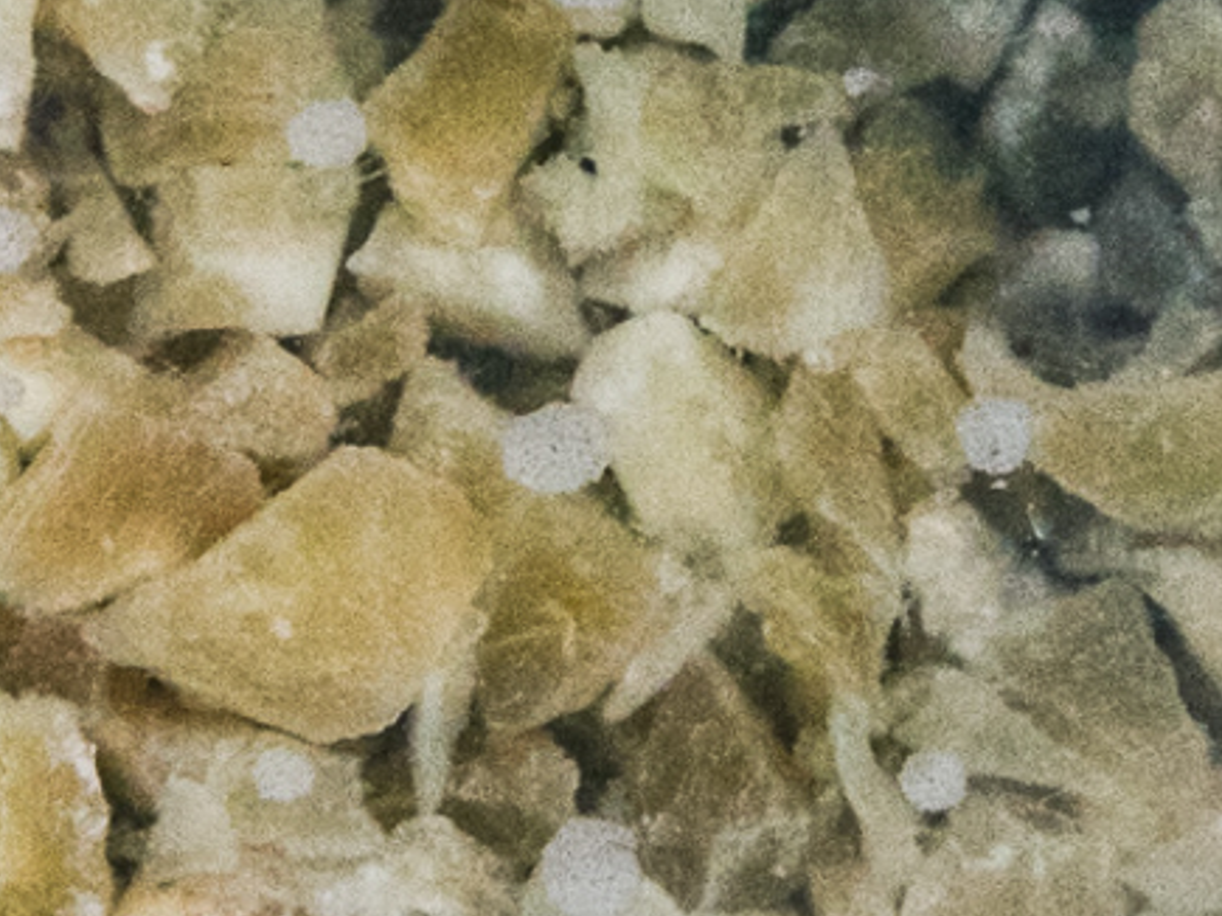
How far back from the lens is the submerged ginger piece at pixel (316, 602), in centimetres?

19.6 centimetres.

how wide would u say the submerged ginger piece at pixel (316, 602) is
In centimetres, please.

1.5 centimetres.

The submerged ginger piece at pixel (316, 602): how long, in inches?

0.9 inches.

